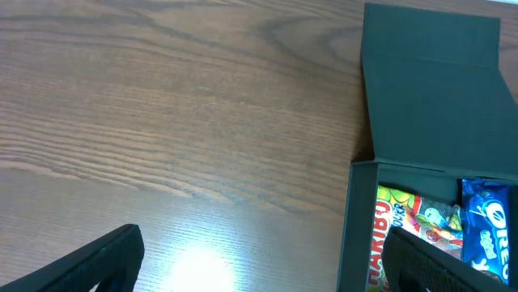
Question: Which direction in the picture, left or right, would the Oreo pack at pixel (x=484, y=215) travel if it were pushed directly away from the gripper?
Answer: Right

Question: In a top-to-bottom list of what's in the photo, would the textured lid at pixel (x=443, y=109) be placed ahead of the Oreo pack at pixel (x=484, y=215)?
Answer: Yes

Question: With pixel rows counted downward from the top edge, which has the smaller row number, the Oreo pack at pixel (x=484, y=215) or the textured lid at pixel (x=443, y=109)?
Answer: The textured lid

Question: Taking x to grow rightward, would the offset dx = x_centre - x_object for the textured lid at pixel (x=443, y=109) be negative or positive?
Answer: Negative

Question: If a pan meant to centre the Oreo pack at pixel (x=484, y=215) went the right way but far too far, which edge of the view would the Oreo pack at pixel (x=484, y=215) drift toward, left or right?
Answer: Left

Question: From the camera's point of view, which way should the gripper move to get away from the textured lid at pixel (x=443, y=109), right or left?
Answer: Left

